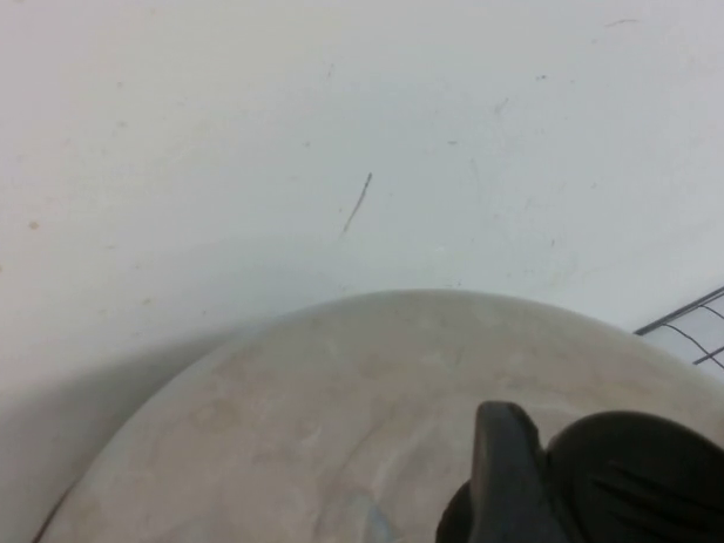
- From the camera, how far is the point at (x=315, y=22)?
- It's about 21.3 centimetres away.
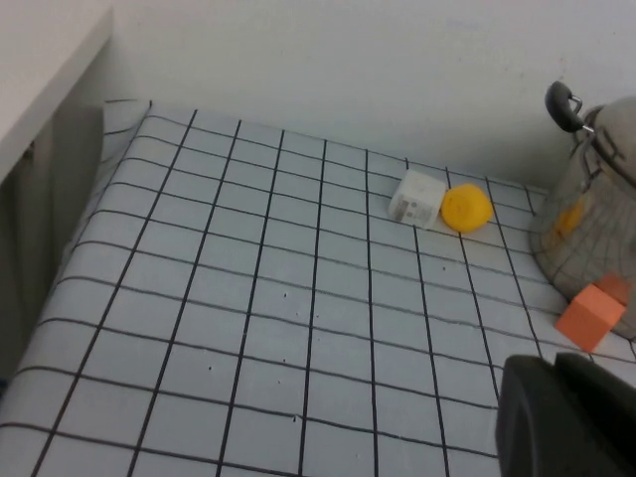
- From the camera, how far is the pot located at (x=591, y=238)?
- It's about 52.1 centimetres away.
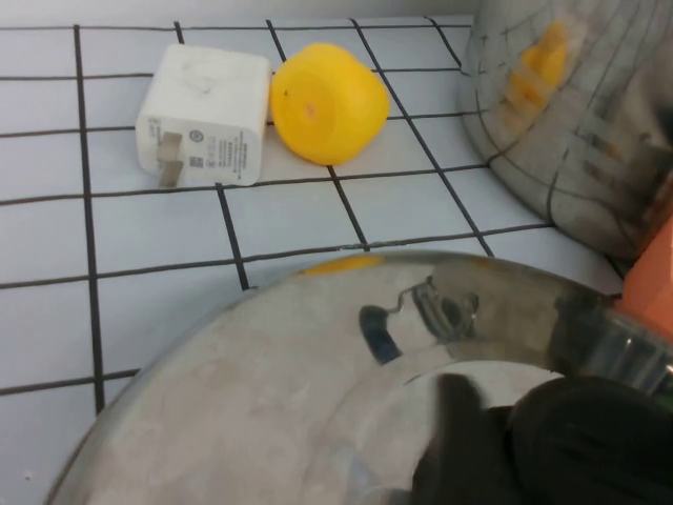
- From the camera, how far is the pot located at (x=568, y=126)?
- It's about 23.7 centimetres away.
